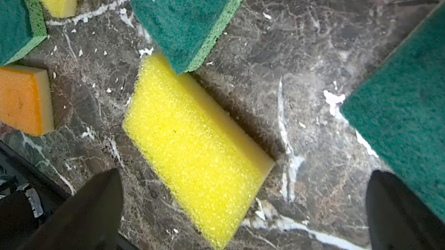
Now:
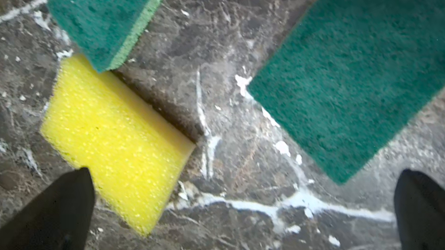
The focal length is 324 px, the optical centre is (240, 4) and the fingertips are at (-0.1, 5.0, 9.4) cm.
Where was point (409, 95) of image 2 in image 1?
out of view
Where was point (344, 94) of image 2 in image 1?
out of view
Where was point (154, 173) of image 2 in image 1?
[230, 187]
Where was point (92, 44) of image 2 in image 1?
[171, 45]
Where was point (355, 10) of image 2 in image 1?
out of view
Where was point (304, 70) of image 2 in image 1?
[419, 97]
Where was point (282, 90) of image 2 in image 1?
[387, 118]
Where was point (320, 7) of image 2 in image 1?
out of view
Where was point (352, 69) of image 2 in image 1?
out of view
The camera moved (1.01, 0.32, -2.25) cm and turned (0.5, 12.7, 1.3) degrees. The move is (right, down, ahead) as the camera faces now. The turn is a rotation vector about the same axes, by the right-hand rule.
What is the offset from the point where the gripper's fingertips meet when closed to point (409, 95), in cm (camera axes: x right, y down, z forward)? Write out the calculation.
Same point in image 1: out of view, so can't triangulate
Depth ≈ 15.2 cm
Right of the camera ≈ 7.9 cm
Down from the camera ≈ 4.0 cm
From the fingertips = (right, down, depth) − fingertips = (7.9, 4.0, 15.2) − (-0.1, 5.0, 9.4) = (8.0, -1.0, 5.8) cm
Between the fingers? no
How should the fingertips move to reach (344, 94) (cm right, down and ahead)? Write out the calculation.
Same point in image 1: out of view, so can't triangulate
Depth ≈ 16.3 cm
Right of the camera ≈ 5.2 cm
Down from the camera ≈ 4.2 cm
From the fingertips = (right, down, depth) − fingertips = (5.2, 4.2, 16.3) − (-0.1, 5.0, 9.4) = (5.3, -0.8, 6.9) cm
Between the fingers? no
